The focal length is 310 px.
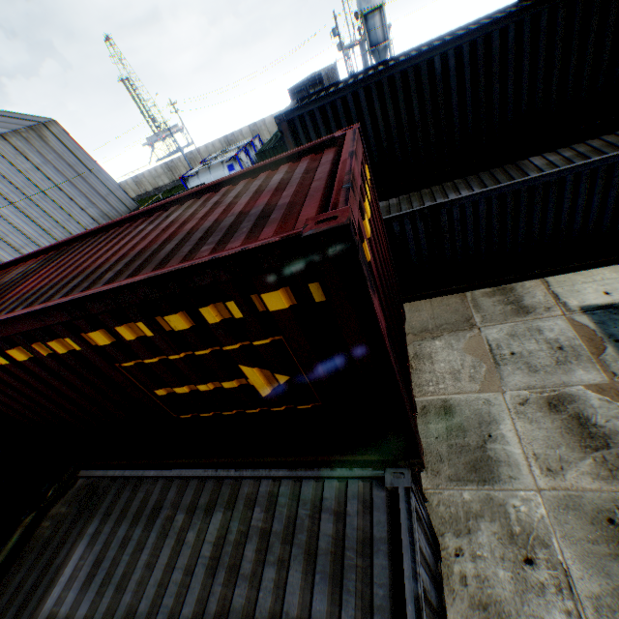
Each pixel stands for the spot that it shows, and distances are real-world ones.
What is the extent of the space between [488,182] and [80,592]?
1084cm

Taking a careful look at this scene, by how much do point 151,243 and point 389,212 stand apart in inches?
272

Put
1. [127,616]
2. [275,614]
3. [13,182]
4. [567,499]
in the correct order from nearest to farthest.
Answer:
[275,614] < [127,616] < [567,499] < [13,182]

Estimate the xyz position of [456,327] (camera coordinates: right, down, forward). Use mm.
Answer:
(4024, 491, 8500)

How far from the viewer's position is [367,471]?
360 centimetres

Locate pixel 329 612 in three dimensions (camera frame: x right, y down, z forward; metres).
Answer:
(0.19, 2.85, 2.91)

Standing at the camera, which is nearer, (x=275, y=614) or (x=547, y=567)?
(x=275, y=614)

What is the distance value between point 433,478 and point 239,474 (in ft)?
13.0

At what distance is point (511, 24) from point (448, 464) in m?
9.25

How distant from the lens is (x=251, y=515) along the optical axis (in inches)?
151

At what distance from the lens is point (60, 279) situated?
3.66 m

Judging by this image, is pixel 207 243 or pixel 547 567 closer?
pixel 207 243

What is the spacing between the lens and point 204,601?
11.0 ft

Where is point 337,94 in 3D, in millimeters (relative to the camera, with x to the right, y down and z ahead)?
(695, -5427, 7805)

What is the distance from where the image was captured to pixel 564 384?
6402 millimetres

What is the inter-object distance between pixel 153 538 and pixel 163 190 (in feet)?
184

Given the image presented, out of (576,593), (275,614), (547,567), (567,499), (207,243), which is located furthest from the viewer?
(567,499)

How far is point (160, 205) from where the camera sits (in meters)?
4.53

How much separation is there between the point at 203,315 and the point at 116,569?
3.94m

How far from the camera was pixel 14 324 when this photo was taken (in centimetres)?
281

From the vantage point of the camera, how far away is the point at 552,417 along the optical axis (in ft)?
19.8

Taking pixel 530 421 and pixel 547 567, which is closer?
pixel 547 567

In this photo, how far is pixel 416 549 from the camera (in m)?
2.92
